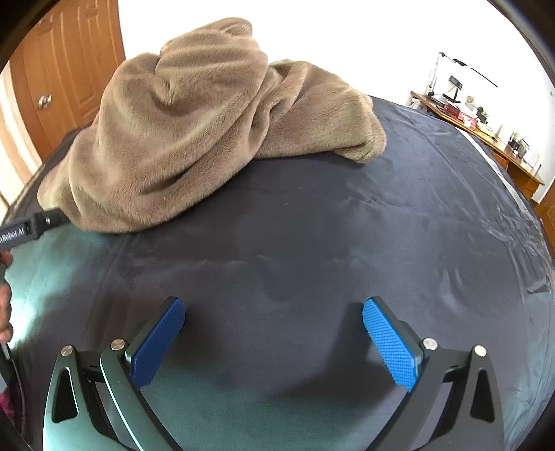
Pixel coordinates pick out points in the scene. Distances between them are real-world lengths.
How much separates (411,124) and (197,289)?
1.338ft

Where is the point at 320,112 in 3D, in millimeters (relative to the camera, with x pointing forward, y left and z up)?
(177, -44, 121)

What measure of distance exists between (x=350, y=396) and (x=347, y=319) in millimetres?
47

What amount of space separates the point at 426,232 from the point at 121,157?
9.92 inches

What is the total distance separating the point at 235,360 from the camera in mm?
102

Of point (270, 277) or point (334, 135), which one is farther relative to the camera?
point (334, 135)

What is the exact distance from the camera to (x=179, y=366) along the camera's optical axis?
0.098m

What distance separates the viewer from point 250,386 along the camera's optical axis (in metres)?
0.094

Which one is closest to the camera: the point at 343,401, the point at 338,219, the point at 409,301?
the point at 343,401

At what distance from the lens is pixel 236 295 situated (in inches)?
4.88

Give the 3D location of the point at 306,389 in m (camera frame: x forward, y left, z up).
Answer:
(0.093, -0.017, -0.080)

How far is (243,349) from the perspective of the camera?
106mm

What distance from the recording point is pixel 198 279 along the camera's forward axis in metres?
0.129

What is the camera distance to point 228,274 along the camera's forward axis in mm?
131

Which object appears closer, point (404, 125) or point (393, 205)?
point (393, 205)

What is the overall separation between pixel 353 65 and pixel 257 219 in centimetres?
136.2

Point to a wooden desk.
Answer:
[486, 139]

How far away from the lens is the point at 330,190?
17.5cm
